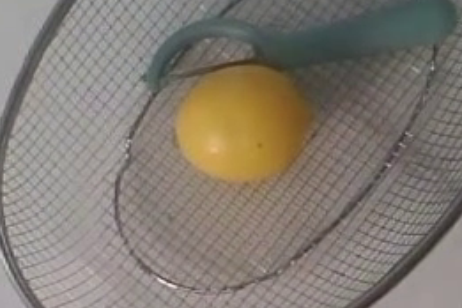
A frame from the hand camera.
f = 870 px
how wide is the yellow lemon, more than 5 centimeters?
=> Yes.
